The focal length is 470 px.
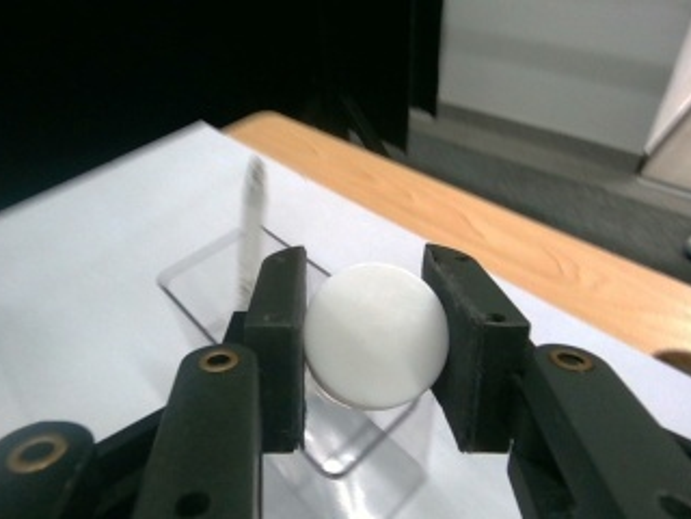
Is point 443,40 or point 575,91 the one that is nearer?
point 575,91

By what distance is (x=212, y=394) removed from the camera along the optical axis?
62mm

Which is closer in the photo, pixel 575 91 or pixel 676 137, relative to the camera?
pixel 575 91

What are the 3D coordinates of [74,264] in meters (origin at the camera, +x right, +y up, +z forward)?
(-0.237, -0.005, 0.397)

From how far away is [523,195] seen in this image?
1.516 metres

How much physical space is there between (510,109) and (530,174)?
0.933 feet

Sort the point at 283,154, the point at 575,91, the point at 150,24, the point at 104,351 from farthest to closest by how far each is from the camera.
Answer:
the point at 575,91 → the point at 150,24 → the point at 283,154 → the point at 104,351

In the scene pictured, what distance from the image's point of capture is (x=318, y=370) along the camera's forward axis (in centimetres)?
8.5

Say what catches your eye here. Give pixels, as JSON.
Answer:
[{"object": "clear box", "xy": [191, 286]}]

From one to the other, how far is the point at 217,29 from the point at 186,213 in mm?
822

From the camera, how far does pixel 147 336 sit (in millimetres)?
333

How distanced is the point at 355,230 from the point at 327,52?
1.148 m

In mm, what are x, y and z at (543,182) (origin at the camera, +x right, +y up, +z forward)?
(642, 250, 1560)

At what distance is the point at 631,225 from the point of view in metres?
1.369

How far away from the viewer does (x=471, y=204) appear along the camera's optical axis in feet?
1.461

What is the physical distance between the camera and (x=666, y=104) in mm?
1412

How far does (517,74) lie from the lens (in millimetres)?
1632

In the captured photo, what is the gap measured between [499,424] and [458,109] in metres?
1.946
